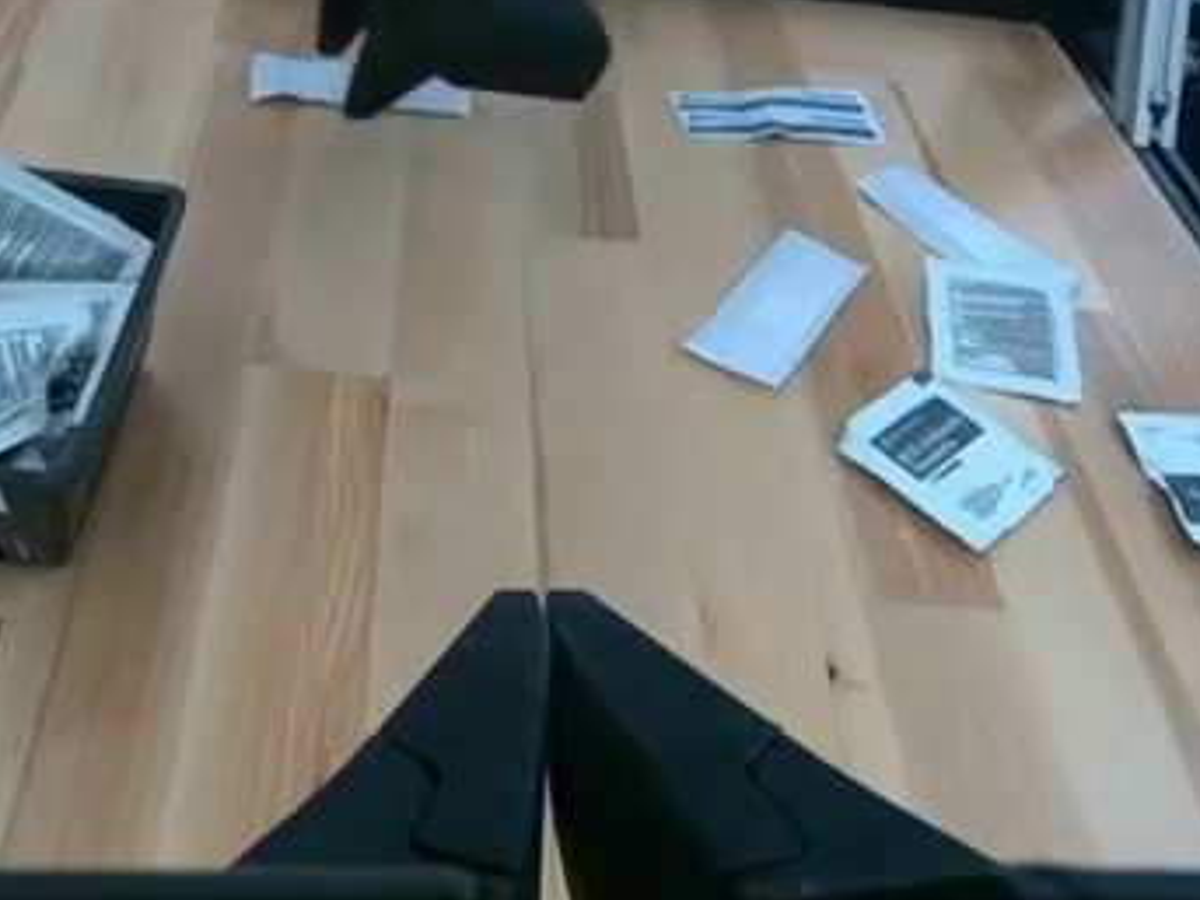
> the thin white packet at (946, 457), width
About 5.6 centimetres.
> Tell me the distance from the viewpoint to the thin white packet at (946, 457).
Roughly 35.1 centimetres.
